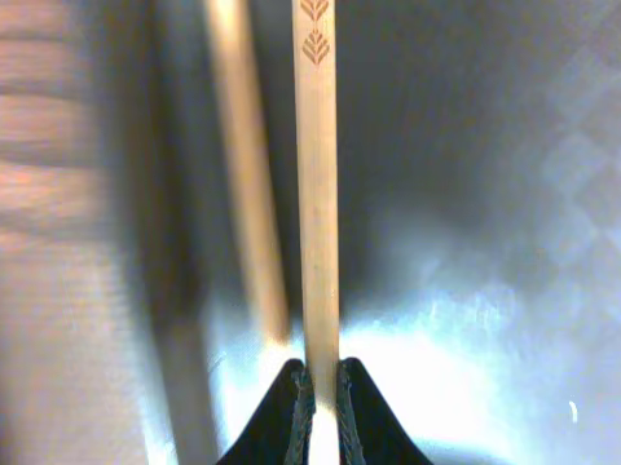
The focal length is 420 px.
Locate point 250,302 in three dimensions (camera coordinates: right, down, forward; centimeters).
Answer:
(-1.6, 1.8, 10.9)

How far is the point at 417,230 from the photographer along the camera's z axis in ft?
0.337

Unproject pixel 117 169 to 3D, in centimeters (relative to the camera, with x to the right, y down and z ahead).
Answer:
(-4.7, -1.5, 10.2)

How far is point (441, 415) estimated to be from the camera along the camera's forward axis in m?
0.115

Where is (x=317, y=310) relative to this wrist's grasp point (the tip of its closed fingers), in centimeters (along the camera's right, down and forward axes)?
(0.2, -1.6, 0.4)

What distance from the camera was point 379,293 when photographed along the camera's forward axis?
107 mm

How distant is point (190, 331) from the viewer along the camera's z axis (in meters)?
0.111

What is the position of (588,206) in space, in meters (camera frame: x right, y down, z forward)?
(0.067, -0.006, 0.100)

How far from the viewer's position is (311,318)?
0.100 metres

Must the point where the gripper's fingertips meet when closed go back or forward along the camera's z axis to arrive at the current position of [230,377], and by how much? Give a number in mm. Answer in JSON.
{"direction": "forward", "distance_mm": 19}

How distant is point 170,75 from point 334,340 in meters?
0.072

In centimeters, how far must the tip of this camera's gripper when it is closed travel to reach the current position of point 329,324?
1.4

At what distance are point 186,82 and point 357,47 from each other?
0.040 m

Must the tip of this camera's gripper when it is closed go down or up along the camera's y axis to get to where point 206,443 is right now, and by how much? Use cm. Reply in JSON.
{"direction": "down", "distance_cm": 2.7}

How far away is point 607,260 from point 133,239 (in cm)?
11.8

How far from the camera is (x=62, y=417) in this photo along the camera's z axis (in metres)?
0.120

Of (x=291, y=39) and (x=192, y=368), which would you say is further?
(x=192, y=368)

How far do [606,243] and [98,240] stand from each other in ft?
0.415

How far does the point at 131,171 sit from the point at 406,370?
0.087m

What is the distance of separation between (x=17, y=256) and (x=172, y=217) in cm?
4.4

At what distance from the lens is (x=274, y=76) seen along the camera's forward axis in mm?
95

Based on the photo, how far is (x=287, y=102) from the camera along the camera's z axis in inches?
3.81

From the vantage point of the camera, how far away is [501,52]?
0.092 metres
